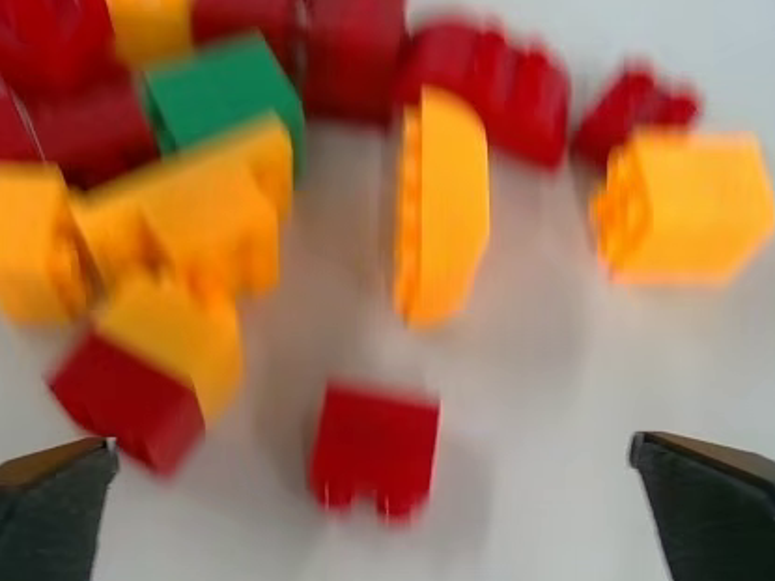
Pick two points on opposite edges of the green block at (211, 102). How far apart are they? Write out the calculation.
Physical size ≈ 4.1 cm
Edge pixels: (144, 102), (299, 102)
Apparent size = 299 - 144 = 155 px
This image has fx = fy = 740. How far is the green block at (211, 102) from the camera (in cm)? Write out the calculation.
Distance = focal length · physical size / apparent size = 740 · 4.1 / 155 = 19.6 cm
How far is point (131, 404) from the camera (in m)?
0.159
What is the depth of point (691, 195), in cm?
19.0
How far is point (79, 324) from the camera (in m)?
0.191
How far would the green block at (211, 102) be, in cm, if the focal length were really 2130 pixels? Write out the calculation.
Distance = focal length · physical size / apparent size = 2130 · 4.1 / 155 = 56.3 cm
